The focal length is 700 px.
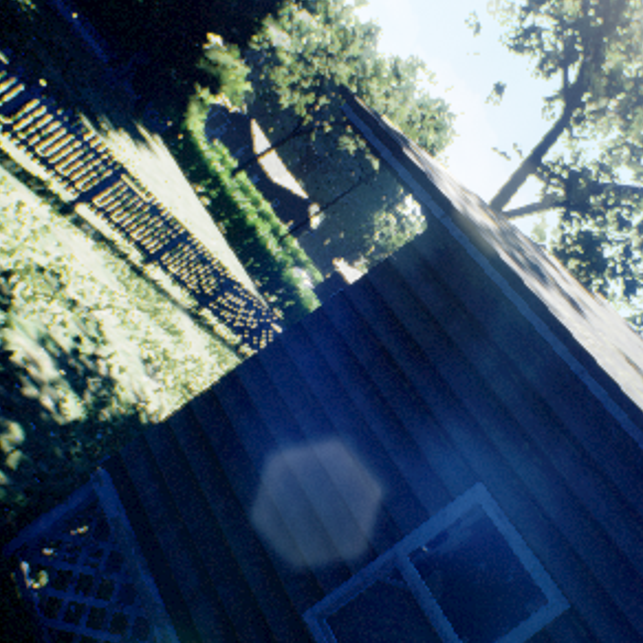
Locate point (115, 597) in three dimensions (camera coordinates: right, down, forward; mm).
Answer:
(-1572, 2185, 5830)

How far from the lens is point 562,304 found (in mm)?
4789

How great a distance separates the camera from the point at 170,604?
5.52m

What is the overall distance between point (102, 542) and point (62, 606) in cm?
55

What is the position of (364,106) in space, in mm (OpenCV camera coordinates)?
(347, -1570, 5198)

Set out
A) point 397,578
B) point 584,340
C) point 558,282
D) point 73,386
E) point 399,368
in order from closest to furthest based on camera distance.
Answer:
point 584,340 → point 399,368 → point 558,282 → point 73,386 → point 397,578

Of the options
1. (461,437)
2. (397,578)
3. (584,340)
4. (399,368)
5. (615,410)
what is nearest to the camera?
(615,410)

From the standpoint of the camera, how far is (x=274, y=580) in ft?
17.4

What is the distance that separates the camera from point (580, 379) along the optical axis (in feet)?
12.6

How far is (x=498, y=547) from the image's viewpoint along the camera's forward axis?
14.2 meters

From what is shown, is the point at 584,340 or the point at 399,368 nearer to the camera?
the point at 584,340

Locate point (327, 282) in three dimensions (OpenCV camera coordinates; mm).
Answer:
(1047, -3956, 73958)

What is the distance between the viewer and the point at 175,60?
40196 mm

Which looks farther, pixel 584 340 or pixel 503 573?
pixel 503 573

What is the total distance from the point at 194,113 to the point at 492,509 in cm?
3705

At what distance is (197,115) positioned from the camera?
128 feet

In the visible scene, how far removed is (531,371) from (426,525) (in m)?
1.40

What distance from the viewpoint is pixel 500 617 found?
13576 mm

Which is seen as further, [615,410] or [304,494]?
[304,494]

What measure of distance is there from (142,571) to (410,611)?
8997mm

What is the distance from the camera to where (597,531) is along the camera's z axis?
4.56 metres

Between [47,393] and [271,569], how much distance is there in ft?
15.5

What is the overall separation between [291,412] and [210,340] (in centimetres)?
1319
